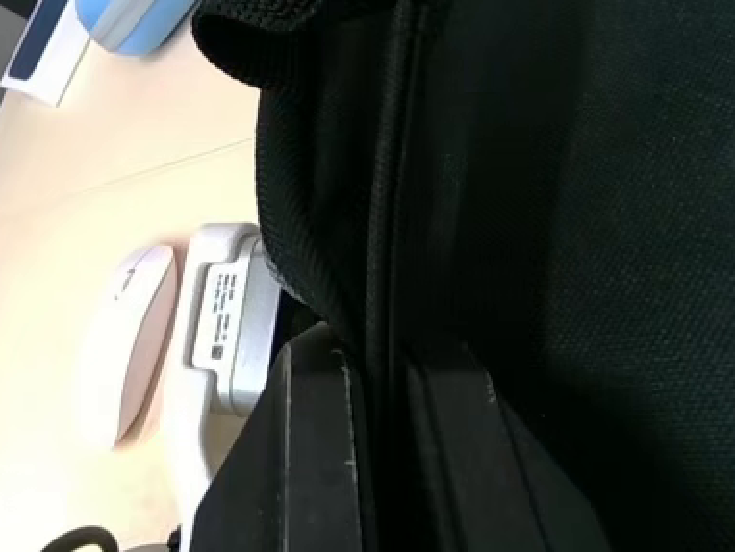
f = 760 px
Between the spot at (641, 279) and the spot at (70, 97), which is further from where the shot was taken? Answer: the spot at (70, 97)
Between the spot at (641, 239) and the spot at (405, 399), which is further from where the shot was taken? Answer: the spot at (641, 239)
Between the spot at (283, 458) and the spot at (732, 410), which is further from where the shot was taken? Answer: the spot at (732, 410)
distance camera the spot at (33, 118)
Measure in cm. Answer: 62.9 cm
